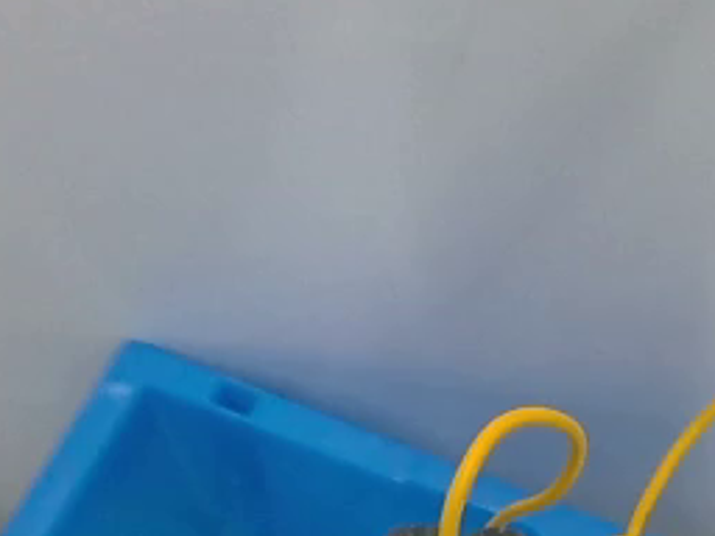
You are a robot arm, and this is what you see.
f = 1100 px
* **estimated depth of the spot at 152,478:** 31.7 cm
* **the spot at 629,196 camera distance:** 23.9 cm
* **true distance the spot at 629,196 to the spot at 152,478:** 16.0 cm
